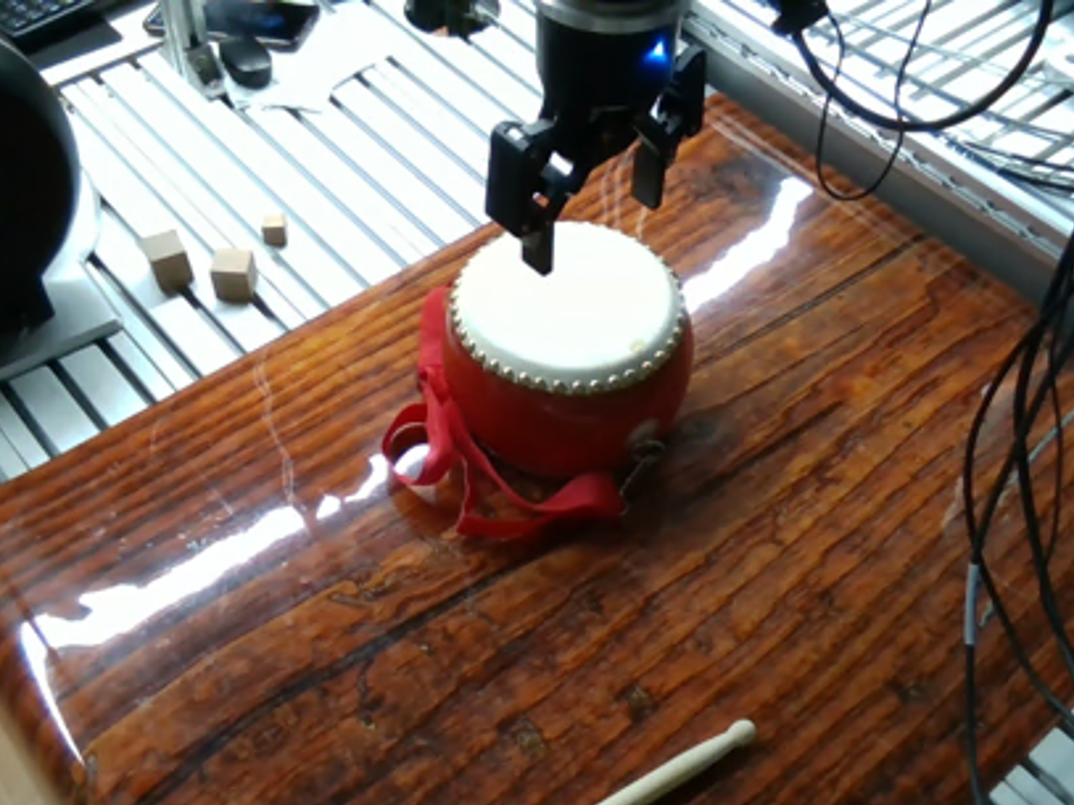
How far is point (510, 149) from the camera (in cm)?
63.8
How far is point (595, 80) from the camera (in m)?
0.617
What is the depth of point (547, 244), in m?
0.699
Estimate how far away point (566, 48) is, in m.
0.612
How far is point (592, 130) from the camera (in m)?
0.657
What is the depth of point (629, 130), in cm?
68.4
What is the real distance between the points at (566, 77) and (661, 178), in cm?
12.9
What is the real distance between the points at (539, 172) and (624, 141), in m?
0.053
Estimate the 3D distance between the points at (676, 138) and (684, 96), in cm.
2.5
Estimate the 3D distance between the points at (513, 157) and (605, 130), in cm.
5.5
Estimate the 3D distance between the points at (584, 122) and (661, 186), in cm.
10.2
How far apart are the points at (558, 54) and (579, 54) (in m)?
0.013
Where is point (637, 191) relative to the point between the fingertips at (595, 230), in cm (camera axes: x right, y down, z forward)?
2.7, -2.8, 1.9
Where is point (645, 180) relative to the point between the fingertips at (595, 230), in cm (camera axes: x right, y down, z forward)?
3.1, -3.2, 0.7
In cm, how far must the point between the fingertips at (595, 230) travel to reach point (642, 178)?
4.5
